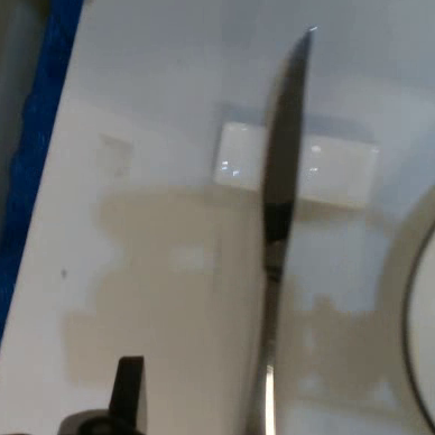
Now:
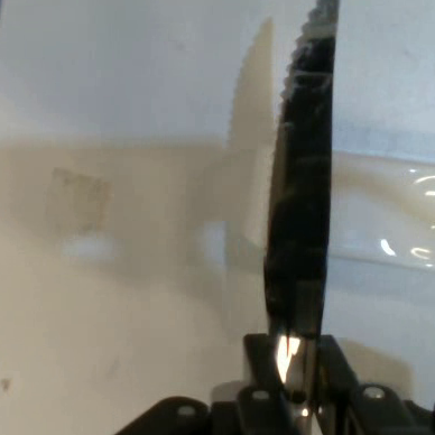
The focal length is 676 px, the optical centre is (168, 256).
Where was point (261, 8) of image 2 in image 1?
[230, 36]
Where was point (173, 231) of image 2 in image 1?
[171, 177]
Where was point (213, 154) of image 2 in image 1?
[198, 128]
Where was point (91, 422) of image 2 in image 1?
[115, 300]
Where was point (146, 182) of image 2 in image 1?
[156, 145]
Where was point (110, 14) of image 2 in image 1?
[139, 39]
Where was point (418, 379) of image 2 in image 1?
[324, 280]
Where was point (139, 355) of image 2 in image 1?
[146, 258]
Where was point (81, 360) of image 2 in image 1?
[110, 259]
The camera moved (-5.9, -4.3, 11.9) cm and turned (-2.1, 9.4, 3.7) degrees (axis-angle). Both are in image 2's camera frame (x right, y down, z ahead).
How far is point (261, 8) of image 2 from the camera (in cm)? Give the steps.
In image 1: (230, 36)
Lens distortion: small
Without the rotation = (230, 36) rotated by (2.1, -9.4, -3.7) degrees = (104, 8)
Parallax in x = 104 - 261 = -157 px
Pixels from centre = 104 - 168 = -64 px
Depth = (focal length · move right - pixels from centre · move ahead) / parallax = (676 · (-5.9) - (-64) · 11.9) / (-157) = (-3988.4 - (-761.6)) / (-157) = -3226.8 / (-157) = 20.6 cm
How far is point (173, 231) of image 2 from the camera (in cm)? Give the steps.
In image 1: (171, 177)
Lens distortion: small
Without the rotation = (171, 177) rotated by (2.1, -9.4, -3.7) degrees = (53, 154)
Parallax in x = 53 - 173 = -120 px
Pixels from centre = 53 - 168 = -115 px
Depth = (focal length · move right - pixels from centre · move ahead) / parallax = (676 · (-5.9) - (-115) · 11.9) / (-120) = (-3988.4 - (-1368.5)) / (-120) = -2619.9 / (-120) = 21.8 cm
